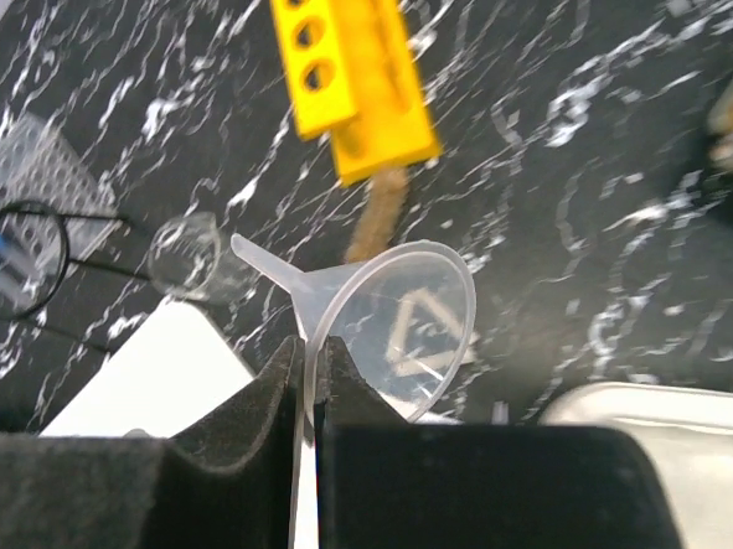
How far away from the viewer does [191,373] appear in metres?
0.416

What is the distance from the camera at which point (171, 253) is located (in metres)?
0.455

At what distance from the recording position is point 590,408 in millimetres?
216

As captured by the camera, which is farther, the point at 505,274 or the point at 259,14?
the point at 259,14

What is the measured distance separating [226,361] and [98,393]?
12.4cm

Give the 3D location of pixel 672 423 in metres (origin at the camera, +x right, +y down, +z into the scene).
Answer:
(0.118, 0.057, 0.211)

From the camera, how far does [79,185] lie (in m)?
0.491

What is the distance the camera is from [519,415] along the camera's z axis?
0.359 m

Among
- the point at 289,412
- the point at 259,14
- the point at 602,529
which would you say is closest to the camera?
the point at 602,529

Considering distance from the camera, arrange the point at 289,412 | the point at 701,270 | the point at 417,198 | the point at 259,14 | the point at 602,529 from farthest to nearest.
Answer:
the point at 259,14 → the point at 417,198 → the point at 701,270 → the point at 289,412 → the point at 602,529

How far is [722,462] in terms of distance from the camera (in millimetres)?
322

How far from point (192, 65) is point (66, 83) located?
14.7cm

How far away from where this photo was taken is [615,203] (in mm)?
367

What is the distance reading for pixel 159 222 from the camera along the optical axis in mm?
463

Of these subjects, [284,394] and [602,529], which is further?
[284,394]

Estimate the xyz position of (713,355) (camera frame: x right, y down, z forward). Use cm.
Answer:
(21.2, 4.9, 33.7)

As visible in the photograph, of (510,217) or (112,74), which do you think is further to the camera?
(112,74)

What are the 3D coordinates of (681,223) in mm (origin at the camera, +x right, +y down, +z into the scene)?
(202, -33, 354)

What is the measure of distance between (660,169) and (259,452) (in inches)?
14.69

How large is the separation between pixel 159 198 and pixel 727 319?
1.428 ft

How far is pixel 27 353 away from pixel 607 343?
0.486 metres

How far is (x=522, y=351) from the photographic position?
0.366 meters
